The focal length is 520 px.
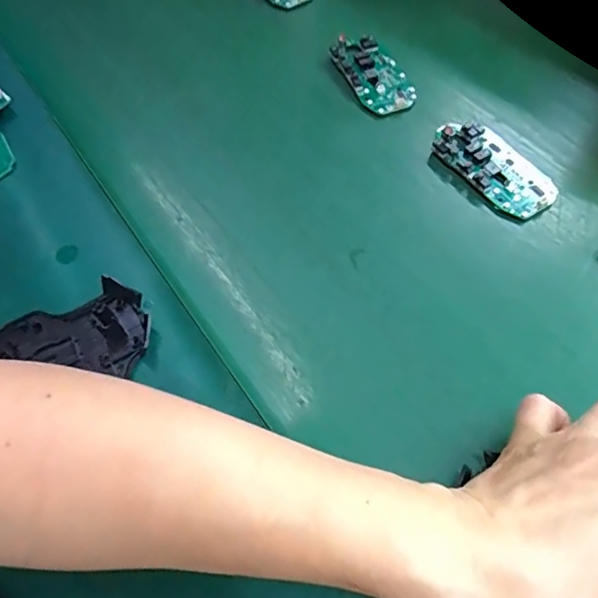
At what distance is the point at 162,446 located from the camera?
180 millimetres

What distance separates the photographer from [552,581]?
0.18 m

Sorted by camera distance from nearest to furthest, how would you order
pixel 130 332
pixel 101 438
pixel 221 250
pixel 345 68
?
pixel 101 438
pixel 130 332
pixel 221 250
pixel 345 68

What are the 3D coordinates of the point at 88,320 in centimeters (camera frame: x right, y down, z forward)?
(-13.0, 1.4, 32.3)

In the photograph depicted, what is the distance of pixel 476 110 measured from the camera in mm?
415

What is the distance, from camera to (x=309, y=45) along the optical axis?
1.477 ft

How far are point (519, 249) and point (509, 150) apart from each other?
8.3 cm

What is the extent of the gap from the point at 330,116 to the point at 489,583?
0.34 meters

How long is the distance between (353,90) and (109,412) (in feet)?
1.10

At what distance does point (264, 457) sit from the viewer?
190mm

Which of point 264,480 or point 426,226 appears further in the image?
point 426,226

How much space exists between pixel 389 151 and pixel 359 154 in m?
0.02

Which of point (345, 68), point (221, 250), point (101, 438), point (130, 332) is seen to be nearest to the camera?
point (101, 438)

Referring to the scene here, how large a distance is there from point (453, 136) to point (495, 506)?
0.27m

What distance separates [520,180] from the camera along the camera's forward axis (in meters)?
0.36

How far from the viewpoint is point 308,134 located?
41.3 cm

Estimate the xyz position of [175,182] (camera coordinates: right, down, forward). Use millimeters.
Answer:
(-91, -86, 388)

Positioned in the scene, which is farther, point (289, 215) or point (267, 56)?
point (267, 56)

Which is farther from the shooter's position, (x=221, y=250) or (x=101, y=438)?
(x=221, y=250)

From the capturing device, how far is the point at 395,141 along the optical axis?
39.8 cm

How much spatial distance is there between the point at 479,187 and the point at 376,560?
0.879ft

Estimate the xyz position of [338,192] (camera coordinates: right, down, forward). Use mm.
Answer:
(29, -76, 377)

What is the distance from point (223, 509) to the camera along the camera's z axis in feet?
0.57
